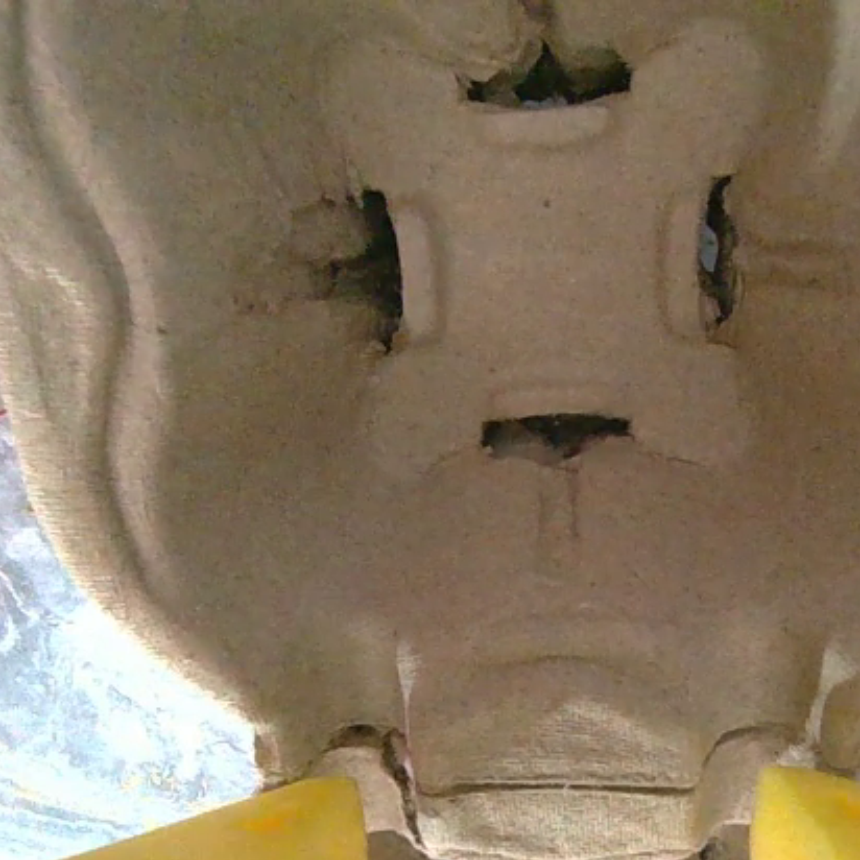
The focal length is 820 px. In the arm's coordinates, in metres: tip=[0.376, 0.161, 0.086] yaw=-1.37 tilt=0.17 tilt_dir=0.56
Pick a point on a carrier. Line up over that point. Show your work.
Carrier: pixel (547, 418)
Going straight down, the gripper lands at: (558, 810)
Gap right in the picture ≈ -0.002 m
Gap up in the picture ≈ 0.038 m
Picture right, in the arm's axes = (cos(yaw), sin(yaw)) = (cos(-1.37), sin(-1.37)) = (0.199, -0.980)
Picture up, in the arm's axes = (-sin(yaw), cos(yaw)) = (0.980, 0.199)
Move = gap right * picture right + gap up * picture up = -0.002 * (0.199, -0.980) + 0.038 * (0.980, 0.199) = (0.037, 0.010) m
Target = tip + move = (0.376, 0.161) + (0.037, 0.010) = (0.413, 0.171) m
Distance to move = sqrt(0.037^2 + 0.010^2) = 0.038 m
Lined up before the move (within 0.02 m)? 0.038 >= 0.02, so no
